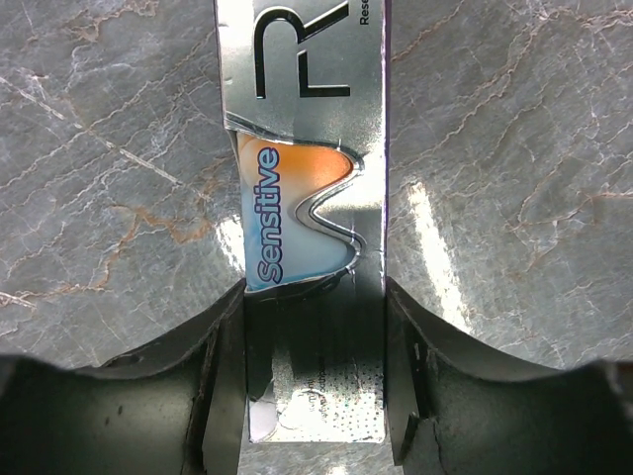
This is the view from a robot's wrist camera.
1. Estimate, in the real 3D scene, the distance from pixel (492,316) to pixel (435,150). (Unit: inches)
Around 2.9 inches.
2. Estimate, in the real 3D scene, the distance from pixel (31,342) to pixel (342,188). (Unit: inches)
Around 6.1 inches.
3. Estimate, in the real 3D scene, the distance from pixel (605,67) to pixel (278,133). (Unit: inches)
Around 5.1 inches.
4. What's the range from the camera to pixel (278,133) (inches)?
It's roughly 4.4 inches from the lens.
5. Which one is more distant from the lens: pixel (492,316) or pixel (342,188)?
Pixel (492,316) is the farther one.
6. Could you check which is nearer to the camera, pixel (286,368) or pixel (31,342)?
Pixel (286,368), by the look of it.
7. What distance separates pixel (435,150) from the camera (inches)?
I'd say 6.0 inches.
